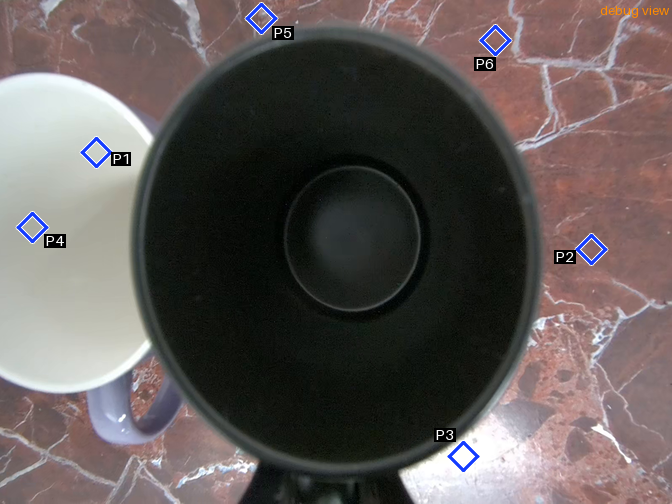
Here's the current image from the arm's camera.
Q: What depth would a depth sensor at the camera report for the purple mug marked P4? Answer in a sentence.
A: The purple mug marked P4 has a depth from the camera of 106 mm.
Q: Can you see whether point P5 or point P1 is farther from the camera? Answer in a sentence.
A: For point P5 versus point P1, the deeper object is point P5.
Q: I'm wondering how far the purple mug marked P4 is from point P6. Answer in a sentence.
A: As the crow flies, point P6 to the purple mug marked P4 is 227 mm.
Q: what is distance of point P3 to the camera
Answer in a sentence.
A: In this image, the depth of point P3 is roughly 166 mm.
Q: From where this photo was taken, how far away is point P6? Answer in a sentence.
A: The photo places point P6 at a depth of 150 mm.
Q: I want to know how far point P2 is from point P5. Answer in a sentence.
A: The distance from point P2 to point P5 is 216 mm.
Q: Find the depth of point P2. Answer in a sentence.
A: From the viewpoint of this photo, point P2 is 154 mm away.
